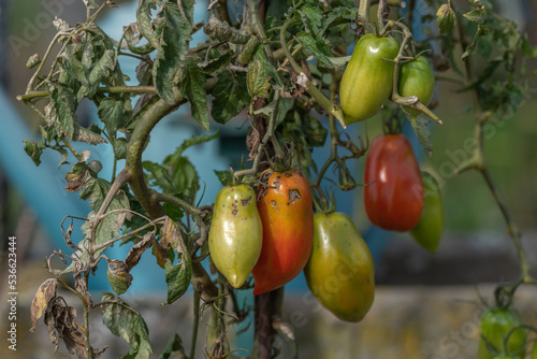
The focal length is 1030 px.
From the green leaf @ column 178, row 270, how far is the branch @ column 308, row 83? 5.8 inches
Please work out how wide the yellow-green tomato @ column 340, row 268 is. 2.0 inches
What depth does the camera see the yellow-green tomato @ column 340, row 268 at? 29.7 inches
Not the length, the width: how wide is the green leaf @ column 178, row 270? 0.7 inches
